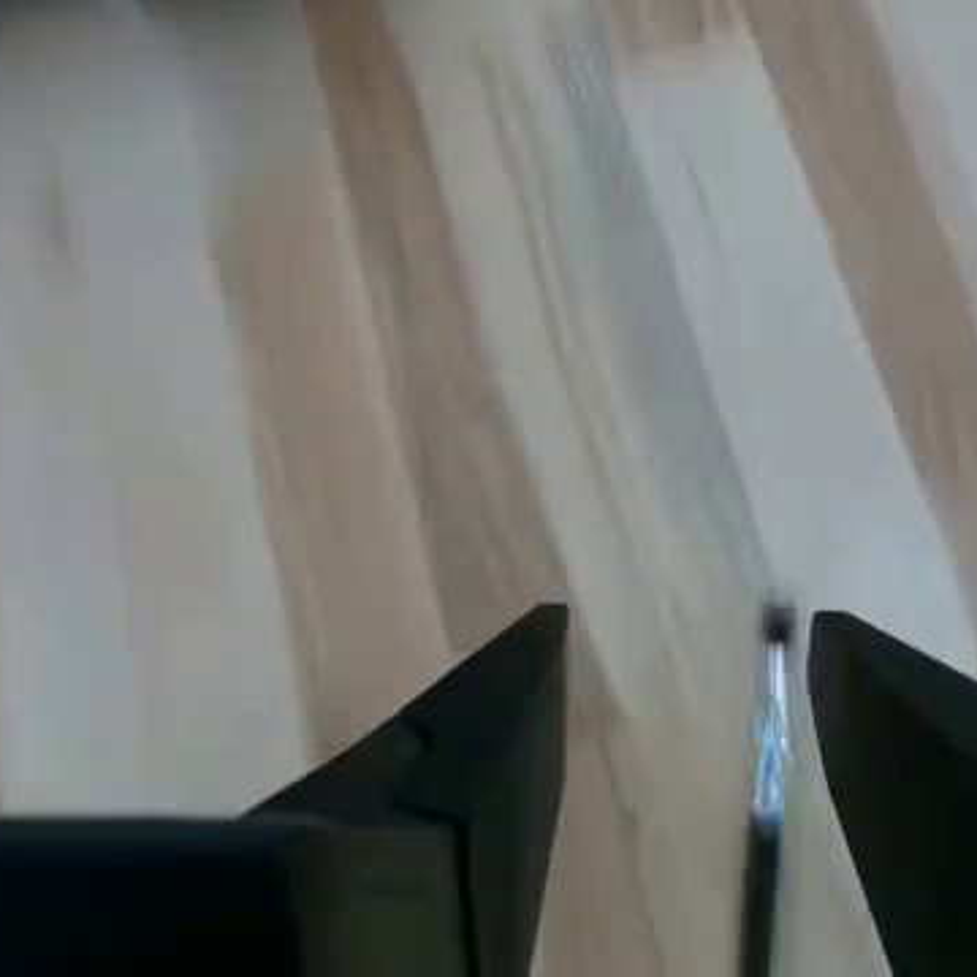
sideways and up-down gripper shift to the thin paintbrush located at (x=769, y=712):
right 1.2 in, down 3.0 in
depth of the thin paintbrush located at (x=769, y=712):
8.8 in
